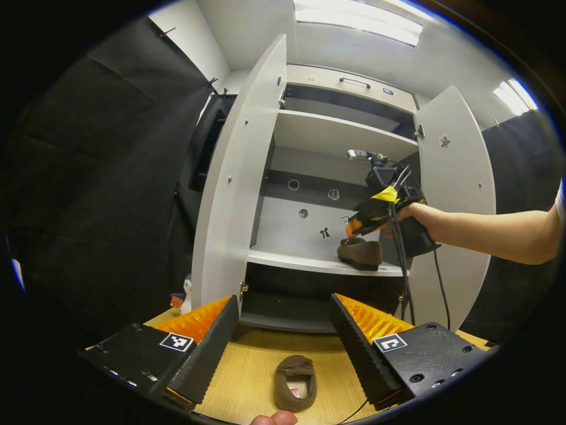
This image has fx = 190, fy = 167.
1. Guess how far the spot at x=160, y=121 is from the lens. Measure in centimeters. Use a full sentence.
Along the camera's viewing axis, the spot at x=160, y=121 is 63.9 cm out.
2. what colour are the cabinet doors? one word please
white
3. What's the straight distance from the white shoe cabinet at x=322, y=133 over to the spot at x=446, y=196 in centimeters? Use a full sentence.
The real-world distance between the white shoe cabinet at x=322, y=133 and the spot at x=446, y=196 is approximately 42.8 cm.
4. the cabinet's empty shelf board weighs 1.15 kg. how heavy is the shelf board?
1.15 kg
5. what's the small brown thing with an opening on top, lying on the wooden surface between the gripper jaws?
a shoe
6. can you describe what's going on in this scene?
a white cabinet stands with both doors open, and a person's arm on the right is holding a black and orange gripper near a brown shoe on its shelf. another brown shoe sits on the wooden surface in front, between two black jaws with orange pads. dark cloth hangs around the sides.
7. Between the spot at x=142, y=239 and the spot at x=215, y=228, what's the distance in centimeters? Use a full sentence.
The Euclidean distance from the spot at x=142, y=239 to the spot at x=215, y=228 measures 71.6 cm.
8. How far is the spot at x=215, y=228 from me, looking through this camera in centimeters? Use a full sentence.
From where the picture was taken, the spot at x=215, y=228 is about 19.7 cm away.
